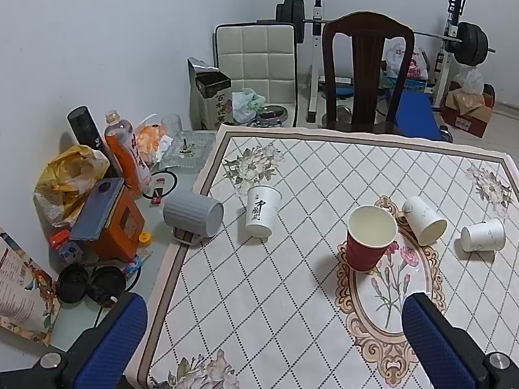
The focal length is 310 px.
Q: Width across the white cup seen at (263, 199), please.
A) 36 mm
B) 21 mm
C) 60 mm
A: C
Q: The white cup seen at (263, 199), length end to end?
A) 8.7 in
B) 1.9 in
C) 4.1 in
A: C
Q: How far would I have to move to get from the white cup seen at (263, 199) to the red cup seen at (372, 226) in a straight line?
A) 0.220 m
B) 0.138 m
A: A
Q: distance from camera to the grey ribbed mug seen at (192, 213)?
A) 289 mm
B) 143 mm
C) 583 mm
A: C
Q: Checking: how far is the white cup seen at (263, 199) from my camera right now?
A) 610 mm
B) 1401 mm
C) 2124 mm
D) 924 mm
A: A
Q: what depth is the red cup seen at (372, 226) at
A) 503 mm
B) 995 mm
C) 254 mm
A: A
